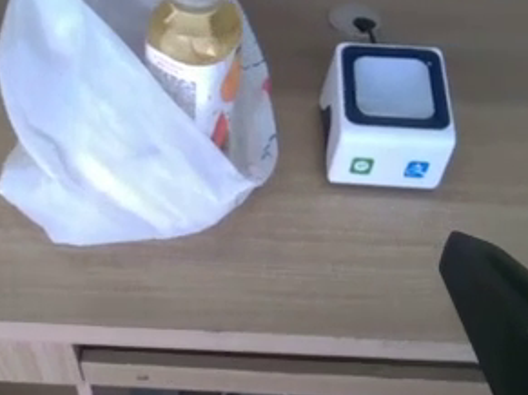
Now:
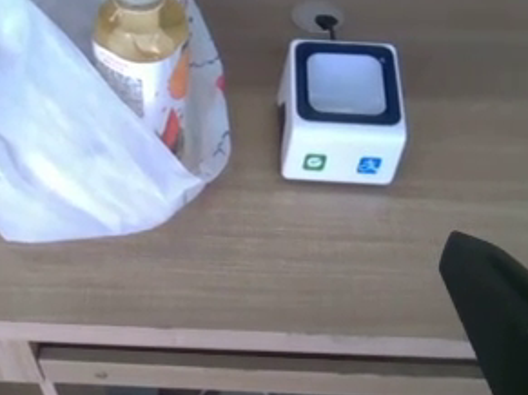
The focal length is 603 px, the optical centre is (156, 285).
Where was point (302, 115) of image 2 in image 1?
[350, 118]
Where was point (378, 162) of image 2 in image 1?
[425, 166]
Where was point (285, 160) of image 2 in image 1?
[332, 163]
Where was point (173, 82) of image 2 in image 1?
[225, 85]
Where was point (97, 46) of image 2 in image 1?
[150, 48]
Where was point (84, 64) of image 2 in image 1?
[138, 66]
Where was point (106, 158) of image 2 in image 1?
[159, 160]
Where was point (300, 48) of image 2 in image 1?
[346, 51]
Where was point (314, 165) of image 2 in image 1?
[361, 169]
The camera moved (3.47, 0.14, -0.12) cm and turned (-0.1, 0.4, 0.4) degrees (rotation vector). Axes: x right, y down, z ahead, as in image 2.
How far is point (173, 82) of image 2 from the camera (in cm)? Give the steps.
In image 1: (225, 85)
Lens distortion: small
Corrected for the turn = (225, 85) rotated by (0.1, -0.4, -0.4) degrees = (219, 84)
Parallax in x = 219 - 173 = 46 px
Pixels from centre = 219 - 156 = 63 px
Depth = (focal length * move right - pixels from centre * move ahead) / parallax = (603 * 3.47 - 63 * (-0.12)) / 46 = (2092.41 - (-7.56)) / 46 = 2099.97 / 46 = 45.7 cm
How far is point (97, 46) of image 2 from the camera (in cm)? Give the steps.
In image 1: (150, 48)
Lens distortion: small
Corrected for the turn = (150, 48) rotated by (0.1, -0.4, -0.4) degrees = (144, 47)
Parallax in x = 144 - 97 = 47 px
Pixels from centre = 144 - 156 = -12 px
Depth = (focal length * move right - pixels from centre * move ahead) / parallax = (603 * 3.47 - (-12) * (-0.12)) / 47 = (2092.41 - 1.44) / 47 = 2090.97 / 47 = 44.5 cm
